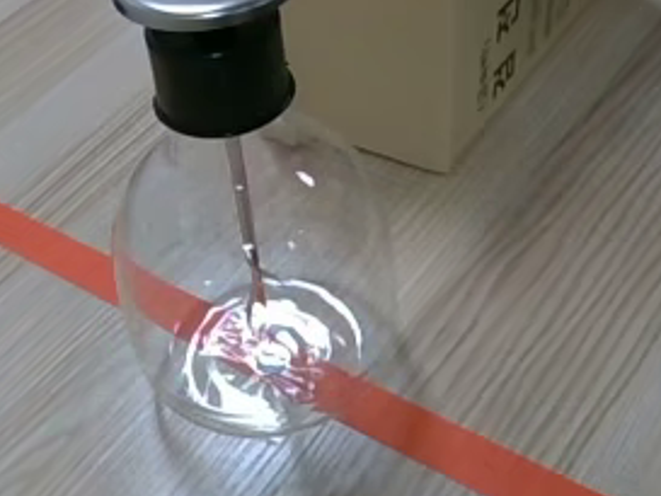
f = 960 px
Farther one, point (47, 22) or point (119, 187)?

Point (47, 22)

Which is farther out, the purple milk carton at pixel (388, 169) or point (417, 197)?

Not in frame

Compute the depth of the flask at pixel (248, 274) in camera coordinates.

28.7 cm

